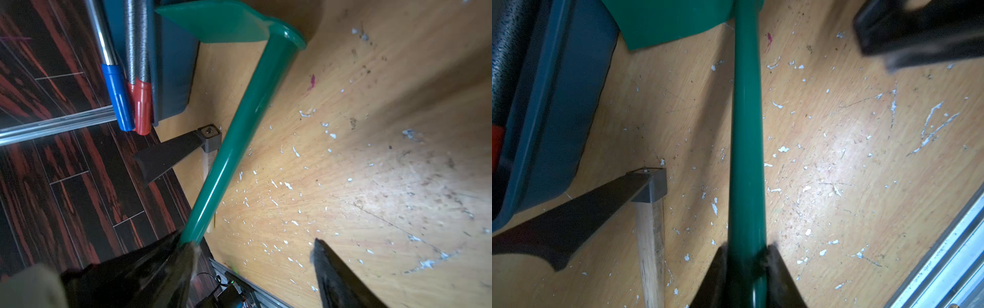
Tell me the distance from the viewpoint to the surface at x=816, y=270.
21.0cm
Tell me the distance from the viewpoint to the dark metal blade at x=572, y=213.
11.6cm
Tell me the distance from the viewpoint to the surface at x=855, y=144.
18.7cm
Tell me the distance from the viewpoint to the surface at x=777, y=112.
18.8cm
